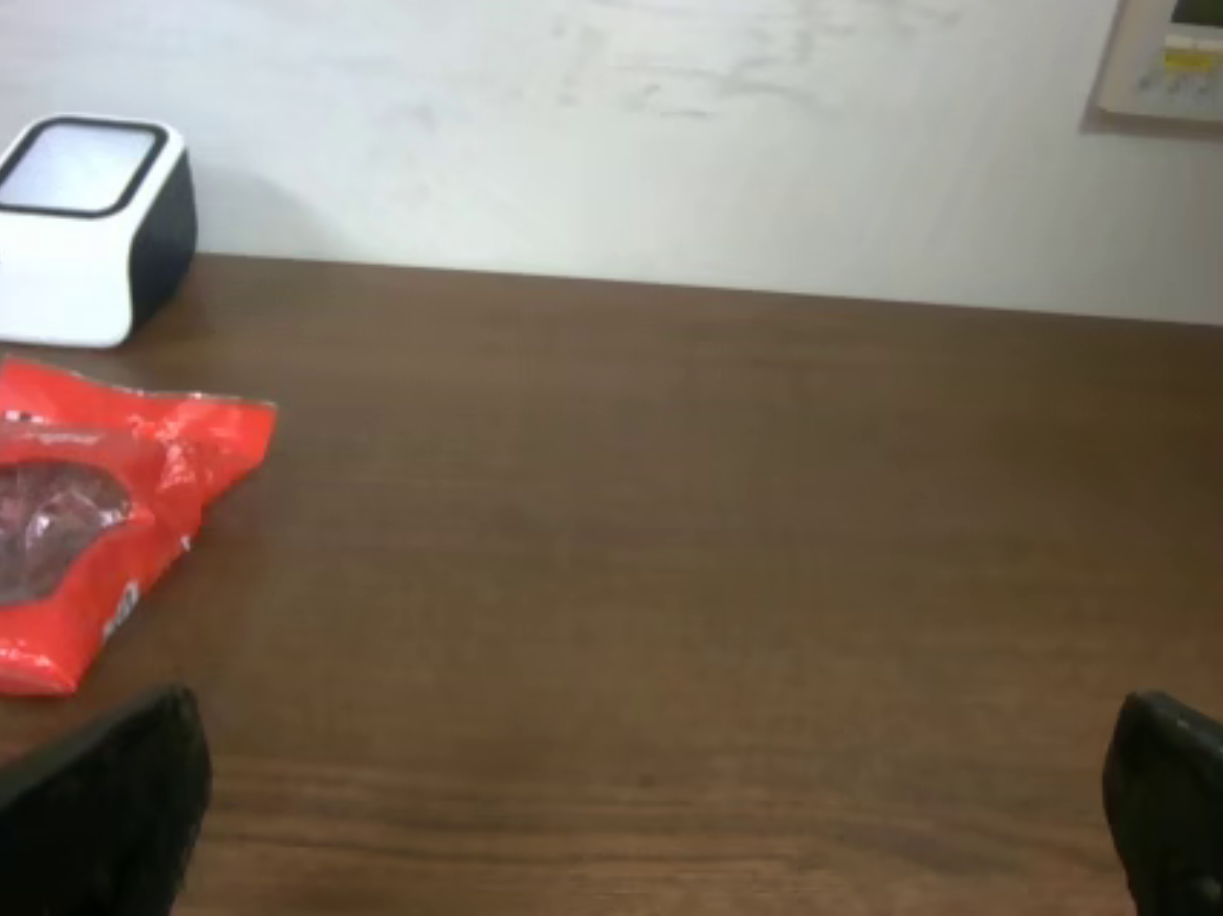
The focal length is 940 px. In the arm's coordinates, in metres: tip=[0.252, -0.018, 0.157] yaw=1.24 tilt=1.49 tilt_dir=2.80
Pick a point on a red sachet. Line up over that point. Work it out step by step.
Red sachet: pixel (38, 532)
Where the gripper would land: below the image
Offset right in the image: about -0.197 m
Offset up in the image: about 0.183 m
Image right, in the arm's axes = (cos(yaw), sin(yaw)) = (cos(1.24), sin(1.24)) = (0.325, 0.946)
Image up, in the arm's axes = (-sin(yaw), cos(yaw)) = (-0.946, 0.325)
Move = offset right * image right + offset up * image up = -0.197 * (0.325, 0.946) + 0.183 * (-0.946, 0.325) = (-0.237, -0.127) m
Target = tip + move = (0.252, -0.018) + (-0.237, -0.127) = (0.015, -0.145) m
Length of the move = sqrt((-0.237)^2 + (-0.127)^2) = 0.269 m
Already lined up (within 0.02 m)? 0.269 >= 0.02, so no
